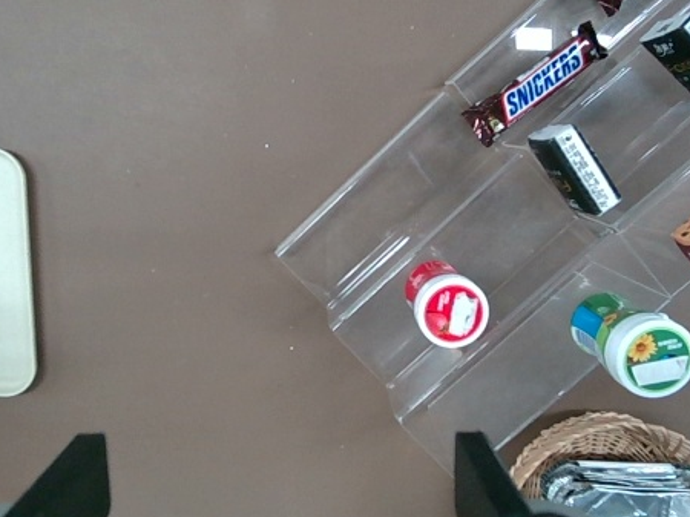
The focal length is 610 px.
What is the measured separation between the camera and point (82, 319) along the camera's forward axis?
2.008 ft

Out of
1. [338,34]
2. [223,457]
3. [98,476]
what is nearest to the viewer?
[98,476]

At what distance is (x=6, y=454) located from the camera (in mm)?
642

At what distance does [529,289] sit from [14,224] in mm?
510

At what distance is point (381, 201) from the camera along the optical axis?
59.2 centimetres

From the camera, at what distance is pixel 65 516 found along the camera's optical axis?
11.9 centimetres

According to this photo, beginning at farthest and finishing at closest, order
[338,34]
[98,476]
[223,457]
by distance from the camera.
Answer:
[223,457] → [338,34] → [98,476]

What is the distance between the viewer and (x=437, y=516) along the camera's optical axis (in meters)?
0.665

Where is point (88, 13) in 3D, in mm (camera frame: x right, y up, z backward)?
(-241, 231, -556)

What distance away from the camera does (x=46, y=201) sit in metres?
0.589

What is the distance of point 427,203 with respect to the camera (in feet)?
1.947

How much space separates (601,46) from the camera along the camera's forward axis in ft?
1.643

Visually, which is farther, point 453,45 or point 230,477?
point 230,477

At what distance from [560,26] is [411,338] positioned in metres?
0.323

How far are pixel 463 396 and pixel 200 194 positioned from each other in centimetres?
31.0

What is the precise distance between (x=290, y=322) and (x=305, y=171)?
6.03 inches

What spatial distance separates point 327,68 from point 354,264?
7.54 inches

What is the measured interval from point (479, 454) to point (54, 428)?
0.630 meters

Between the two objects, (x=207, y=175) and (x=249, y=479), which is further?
(x=249, y=479)

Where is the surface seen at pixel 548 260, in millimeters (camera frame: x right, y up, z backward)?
(199, -1, -605)

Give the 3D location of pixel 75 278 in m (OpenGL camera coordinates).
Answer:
(-0.270, -0.020, -0.603)

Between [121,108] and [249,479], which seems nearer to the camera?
[121,108]

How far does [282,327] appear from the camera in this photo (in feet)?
2.023
